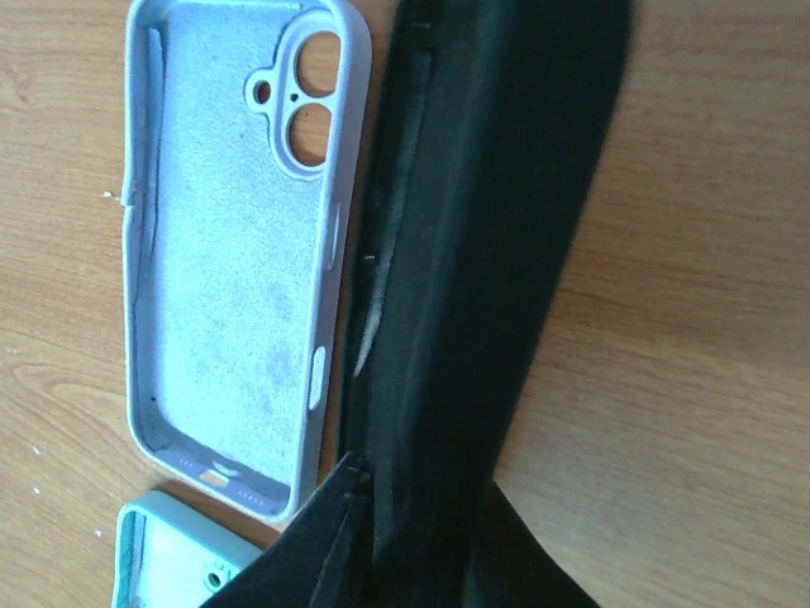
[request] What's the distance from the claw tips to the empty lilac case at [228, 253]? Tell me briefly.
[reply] About 3.5 in straight-line.
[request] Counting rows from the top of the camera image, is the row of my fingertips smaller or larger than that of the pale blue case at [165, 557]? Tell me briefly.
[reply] The row number is smaller for the fingertips.
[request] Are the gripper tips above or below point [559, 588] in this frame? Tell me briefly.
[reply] The gripper tips appear above point [559, 588] in the frame.
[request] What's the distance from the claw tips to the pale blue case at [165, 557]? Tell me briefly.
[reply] About 6.2 in straight-line.
